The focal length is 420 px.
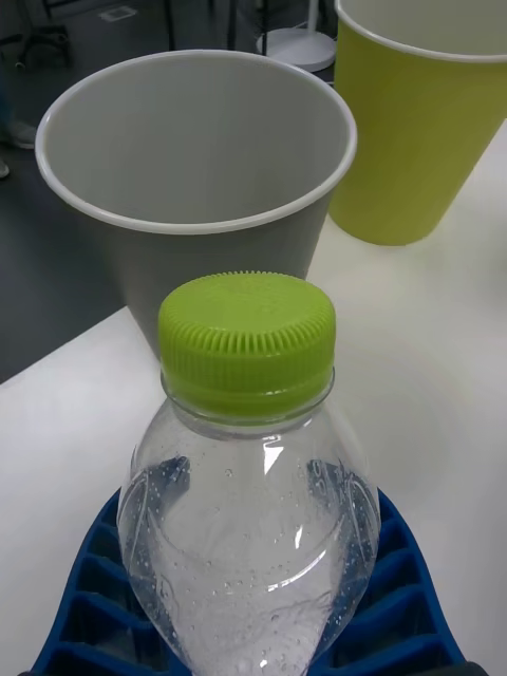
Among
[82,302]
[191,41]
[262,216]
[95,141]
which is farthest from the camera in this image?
[191,41]

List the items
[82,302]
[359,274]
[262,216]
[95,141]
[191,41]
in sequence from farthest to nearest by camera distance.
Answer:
[191,41], [82,302], [359,274], [95,141], [262,216]

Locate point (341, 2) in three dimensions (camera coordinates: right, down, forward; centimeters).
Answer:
(8.5, -32.0, 38.9)

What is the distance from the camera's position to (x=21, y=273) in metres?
1.58

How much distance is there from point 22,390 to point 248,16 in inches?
112.61

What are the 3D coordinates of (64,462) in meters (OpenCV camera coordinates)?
(-0.172, 0.112, 0.379)

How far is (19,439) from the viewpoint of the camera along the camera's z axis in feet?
1.28

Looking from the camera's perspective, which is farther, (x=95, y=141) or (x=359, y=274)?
(x=359, y=274)

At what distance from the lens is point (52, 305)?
1491 millimetres

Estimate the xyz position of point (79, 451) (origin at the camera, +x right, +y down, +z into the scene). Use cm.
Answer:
(-16.0, 10.3, 38.4)

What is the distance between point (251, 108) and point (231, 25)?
7.767ft

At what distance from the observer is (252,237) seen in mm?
234

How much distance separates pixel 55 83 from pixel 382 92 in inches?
93.28

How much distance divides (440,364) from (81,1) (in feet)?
11.03

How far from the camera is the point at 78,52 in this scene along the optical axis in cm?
231.2

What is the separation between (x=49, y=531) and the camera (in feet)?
1.14

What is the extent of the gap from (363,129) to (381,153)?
0.03 m

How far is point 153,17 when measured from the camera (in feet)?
8.43

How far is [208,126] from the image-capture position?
0.37 metres

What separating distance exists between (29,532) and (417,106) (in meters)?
0.50

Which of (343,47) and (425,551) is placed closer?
(425,551)

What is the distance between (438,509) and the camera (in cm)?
36.2

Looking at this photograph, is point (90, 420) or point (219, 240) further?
point (90, 420)
